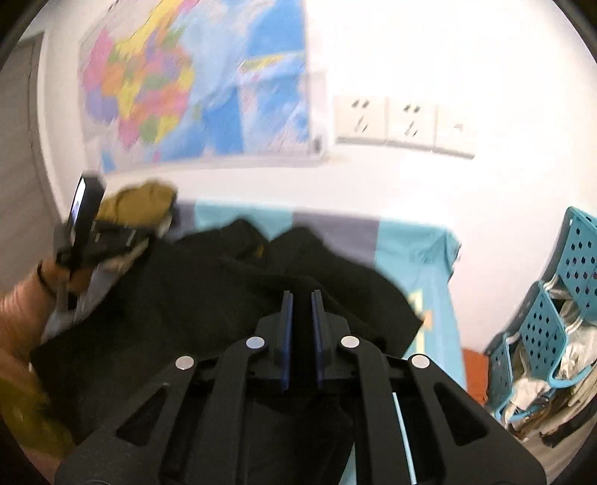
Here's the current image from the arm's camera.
[request] Which one's further back, point column 487, row 313 or point column 277, row 93?
A. point column 487, row 313
B. point column 277, row 93
[reply] A.
[request] Tell me the depth offset from point column 278, row 243 to point column 246, row 195.
A. 2 inches
B. 11 inches
C. 1 inch
D. 5 inches
[reply] D.
[request] Which of the two, point column 238, row 137 or point column 437, row 302, is further from the camera?
A. point column 238, row 137
B. point column 437, row 302
[reply] A.
